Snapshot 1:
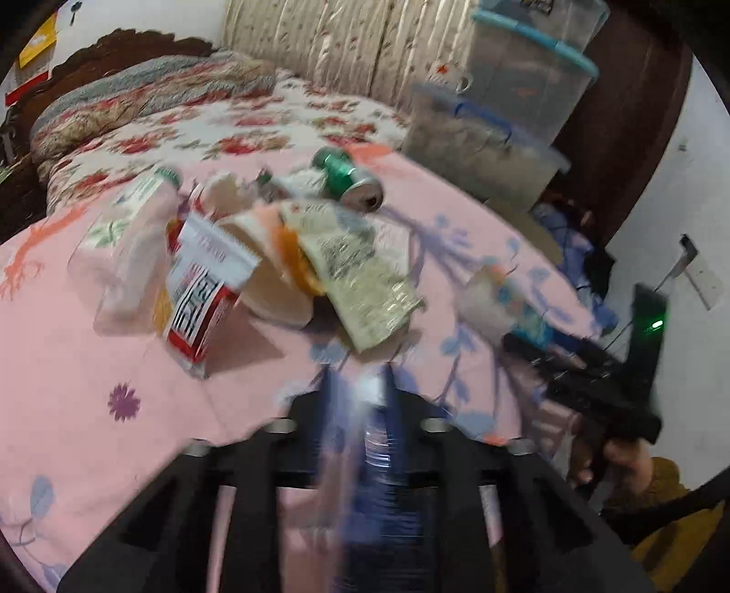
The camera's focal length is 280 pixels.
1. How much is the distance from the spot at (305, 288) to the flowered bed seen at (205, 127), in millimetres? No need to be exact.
908mm
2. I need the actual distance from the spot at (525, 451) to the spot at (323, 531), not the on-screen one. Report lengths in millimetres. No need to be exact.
118mm
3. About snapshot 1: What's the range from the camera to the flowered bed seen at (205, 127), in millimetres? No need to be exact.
687mm
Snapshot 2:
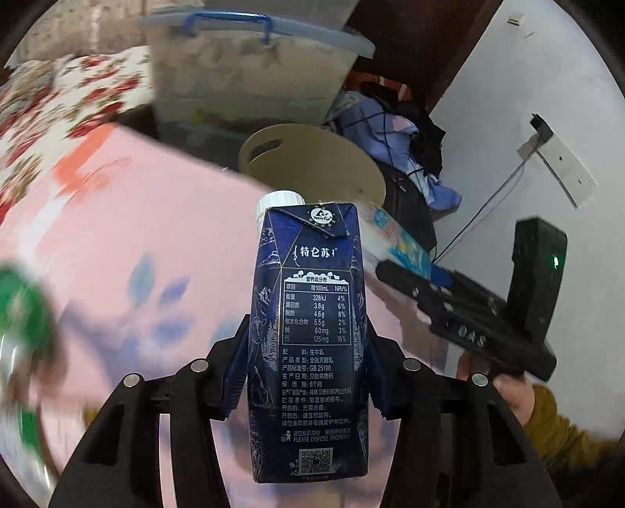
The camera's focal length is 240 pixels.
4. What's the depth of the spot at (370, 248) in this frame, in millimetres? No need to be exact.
171mm
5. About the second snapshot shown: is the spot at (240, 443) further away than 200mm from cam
No
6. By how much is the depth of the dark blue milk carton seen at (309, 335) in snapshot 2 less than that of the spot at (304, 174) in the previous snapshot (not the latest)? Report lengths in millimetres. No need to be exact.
190mm
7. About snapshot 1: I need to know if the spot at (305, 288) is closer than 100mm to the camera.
No
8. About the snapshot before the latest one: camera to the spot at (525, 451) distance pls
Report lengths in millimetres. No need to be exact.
62mm
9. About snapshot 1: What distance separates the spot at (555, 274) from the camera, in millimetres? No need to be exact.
381mm
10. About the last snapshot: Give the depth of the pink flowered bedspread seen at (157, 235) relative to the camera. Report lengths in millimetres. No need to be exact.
189mm
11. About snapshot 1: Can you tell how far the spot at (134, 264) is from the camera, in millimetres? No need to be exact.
144mm
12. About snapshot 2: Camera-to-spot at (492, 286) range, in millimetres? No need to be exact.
508mm
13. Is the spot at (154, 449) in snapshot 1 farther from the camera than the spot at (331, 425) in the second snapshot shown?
Yes
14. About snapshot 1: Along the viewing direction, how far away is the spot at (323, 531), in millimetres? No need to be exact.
116mm
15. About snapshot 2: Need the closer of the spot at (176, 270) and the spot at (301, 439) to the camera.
The spot at (301, 439)
